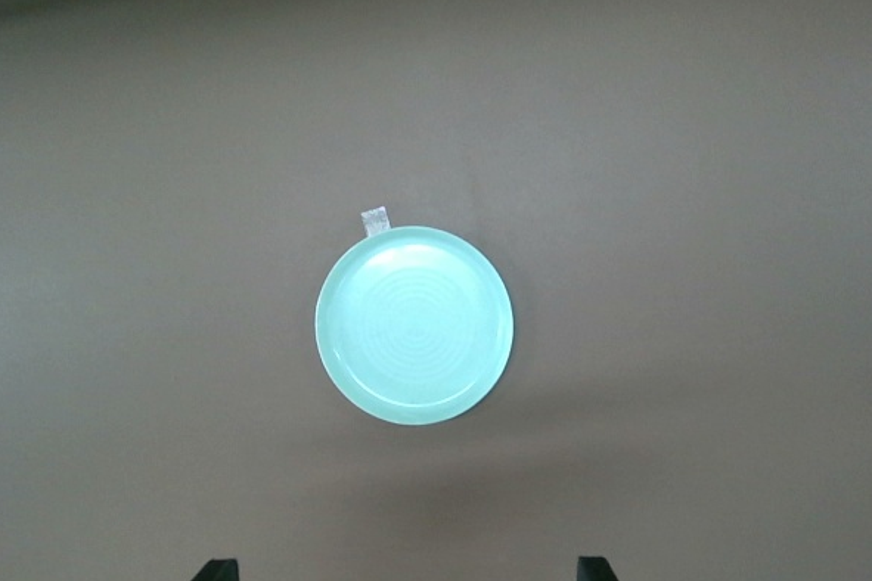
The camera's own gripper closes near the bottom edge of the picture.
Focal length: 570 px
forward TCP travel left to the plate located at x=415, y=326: 38.3 cm.
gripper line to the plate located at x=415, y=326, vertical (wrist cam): 5.5 cm up.
